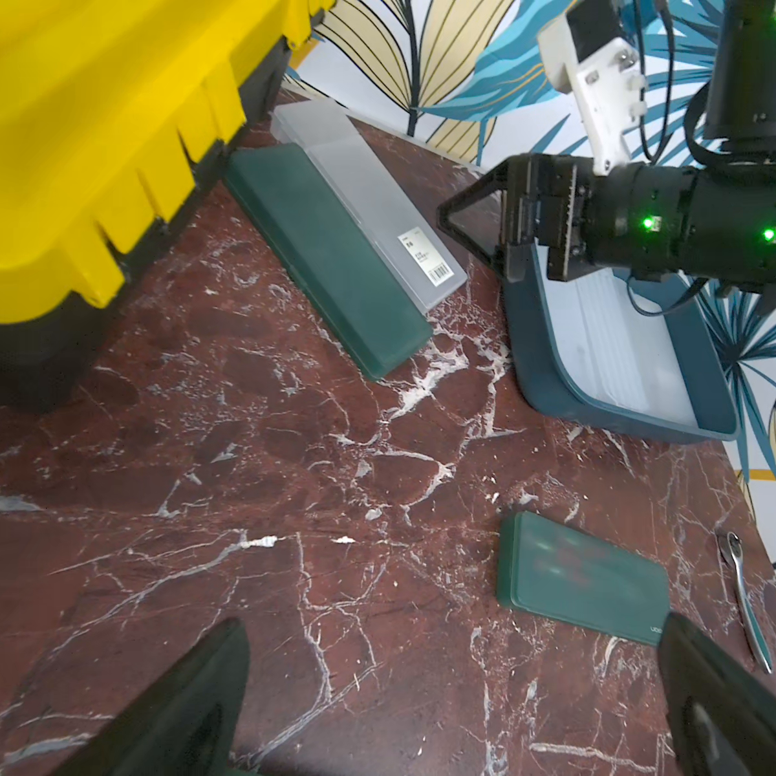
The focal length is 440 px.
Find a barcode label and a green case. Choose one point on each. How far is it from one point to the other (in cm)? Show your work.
Barcode label: pixel (416, 240), depth ~ 41.2 cm
Green case: pixel (279, 187), depth ~ 34.4 cm
Gap in the image plane ~ 10.5 cm
Depth gap = 41.2 - 34.4 = 6.8 cm
Total distance = sqrt(gap in the image plane**2 + depth gap**2) = sqrt(10.5**2 + 6.8**2) = 12.5 cm
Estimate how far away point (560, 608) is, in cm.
35.6
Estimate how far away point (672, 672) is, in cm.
8.9
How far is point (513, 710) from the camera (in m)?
0.323
